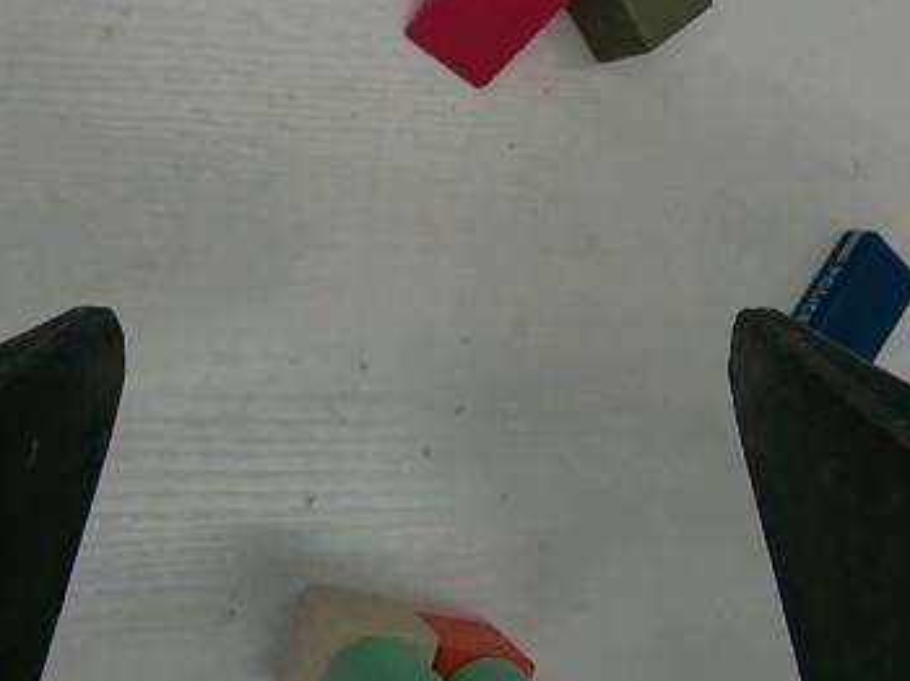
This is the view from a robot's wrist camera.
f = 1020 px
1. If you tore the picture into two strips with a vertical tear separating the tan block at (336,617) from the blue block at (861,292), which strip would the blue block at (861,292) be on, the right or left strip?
right
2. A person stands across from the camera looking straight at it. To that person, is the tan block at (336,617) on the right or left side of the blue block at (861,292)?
right
